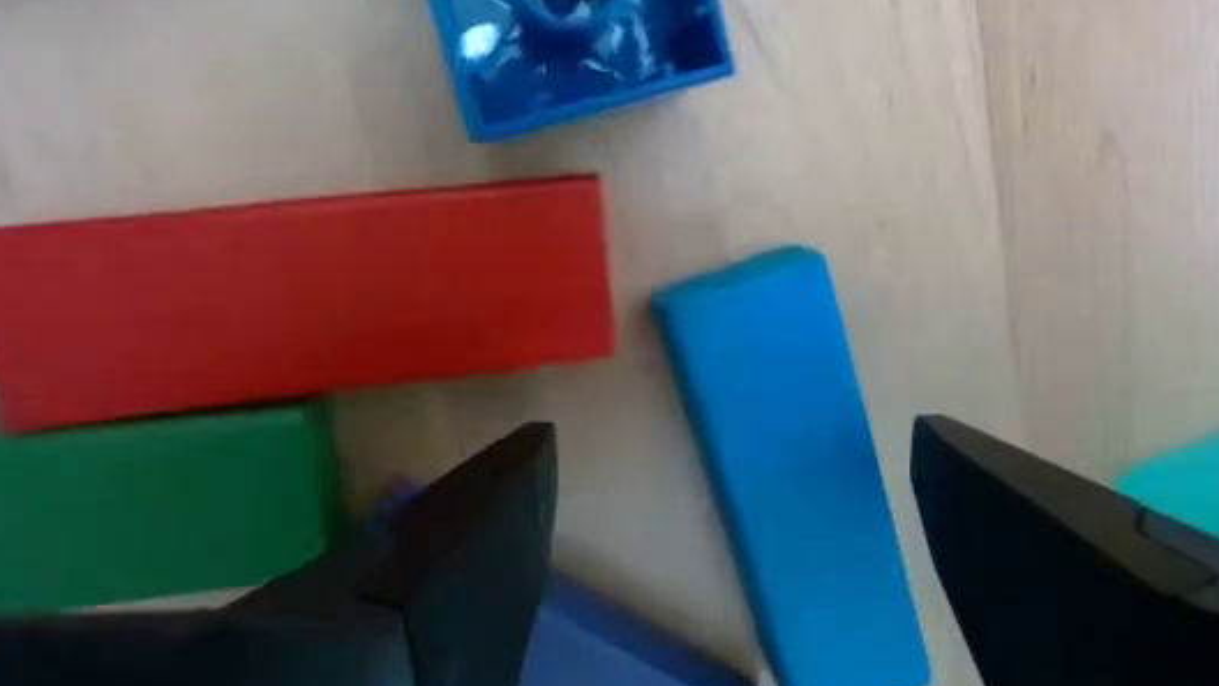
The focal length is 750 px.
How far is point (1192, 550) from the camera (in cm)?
6.8
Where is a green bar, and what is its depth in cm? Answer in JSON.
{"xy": [121, 504], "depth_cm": 9.4}
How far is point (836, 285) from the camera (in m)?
0.120
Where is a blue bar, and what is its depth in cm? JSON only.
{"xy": [802, 481], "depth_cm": 10.9}
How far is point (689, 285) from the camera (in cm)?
10.8
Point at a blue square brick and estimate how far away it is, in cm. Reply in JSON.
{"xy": [566, 8], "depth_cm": 8.6}
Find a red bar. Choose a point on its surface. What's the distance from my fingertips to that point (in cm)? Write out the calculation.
Where the fingertips would meet: pixel (728, 450), depth ≈ 10.9 cm
Red bar: pixel (282, 331), depth ≈ 9.3 cm
Ahead = object depth - fingertip depth = 9.3 - 10.9 = -1.6 cm
Right of the fingertips ≈ -5.7 cm
Down from the fingertips ≈ -1.7 cm
Total distance = √(ahead² + right² + down²) = √((-1.6)² + (-5.7)² + (-1.7)²) = 6.2 cm
